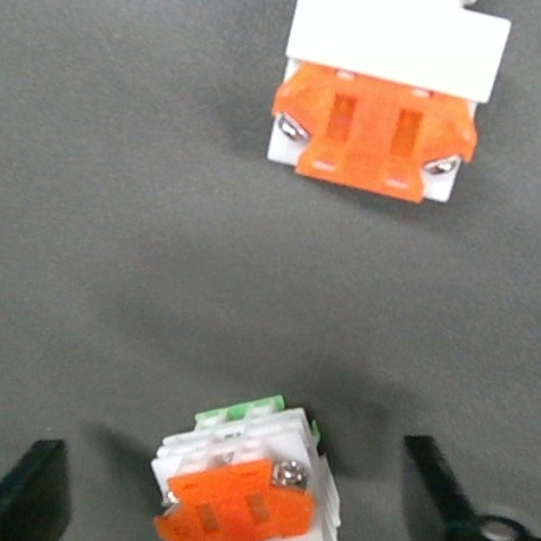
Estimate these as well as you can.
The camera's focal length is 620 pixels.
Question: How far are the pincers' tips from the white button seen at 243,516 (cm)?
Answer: 3.0 cm.

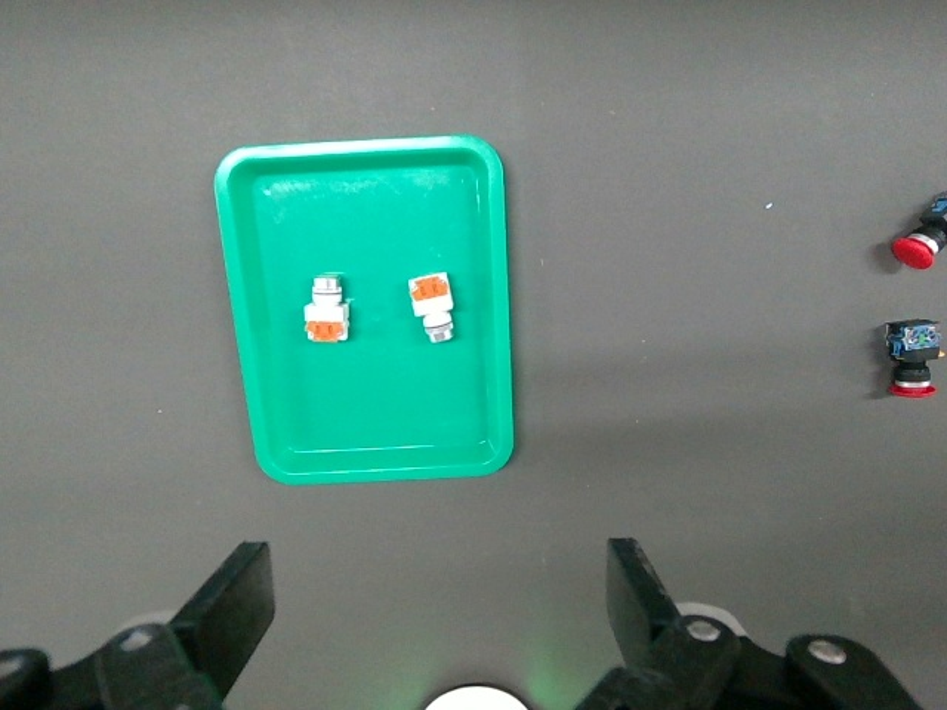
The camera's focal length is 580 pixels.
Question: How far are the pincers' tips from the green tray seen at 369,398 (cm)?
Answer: 44.7 cm.

